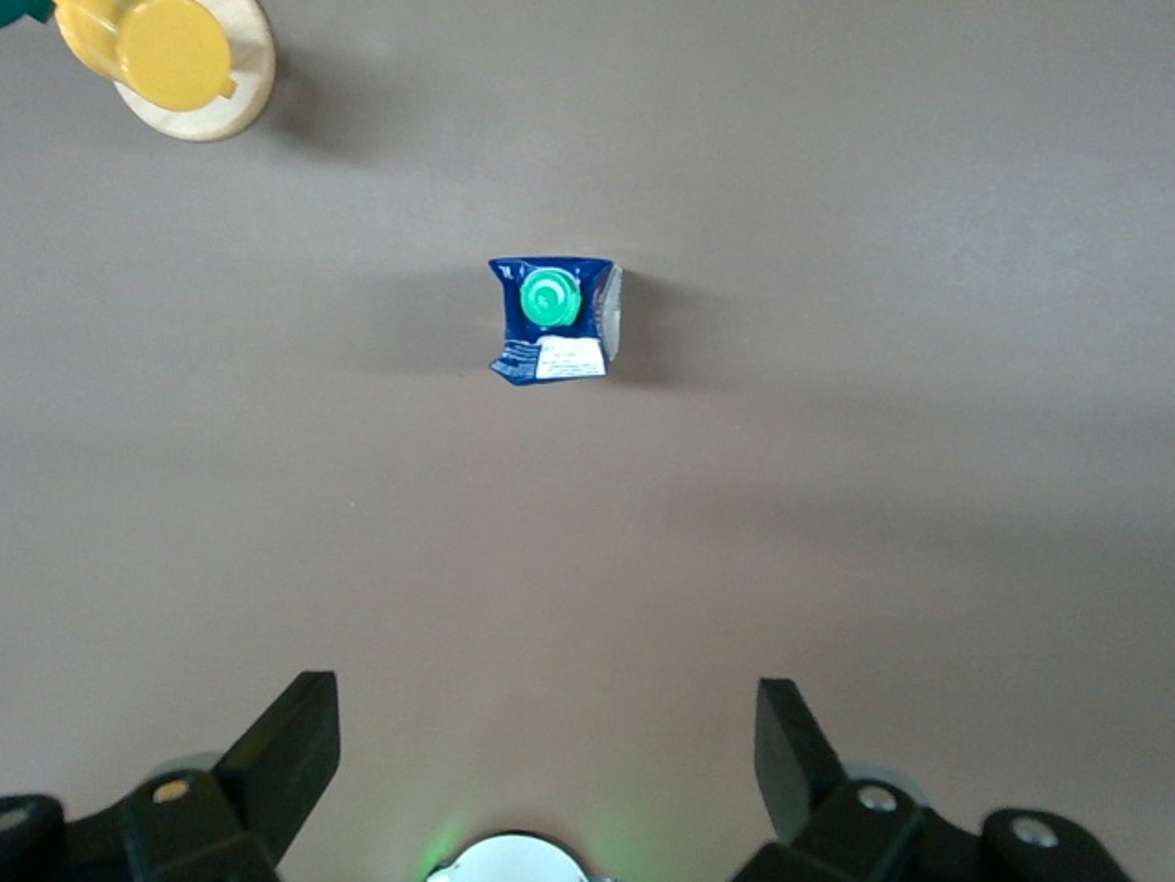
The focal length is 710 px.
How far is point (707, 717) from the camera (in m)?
0.67
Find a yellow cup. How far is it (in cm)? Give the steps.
Location: (160, 46)
Edge pixels: (76, 56), (230, 56)
Apparent size = 230 - 76 = 154 px
True size ≈ 9.0 cm
Distance from the camera = focal length * true size / apparent size = 710 * 9.0 / 154 = 41.5 cm
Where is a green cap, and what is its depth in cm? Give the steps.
Location: (553, 298)
Edge pixels: (522, 297), (581, 297)
Apparent size = 581 - 522 = 59 px
True size ≈ 3.3 cm
Distance from the camera = focal length * true size / apparent size = 710 * 3.3 / 59 = 39.7 cm
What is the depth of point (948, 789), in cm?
67.8
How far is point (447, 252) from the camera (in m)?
0.58
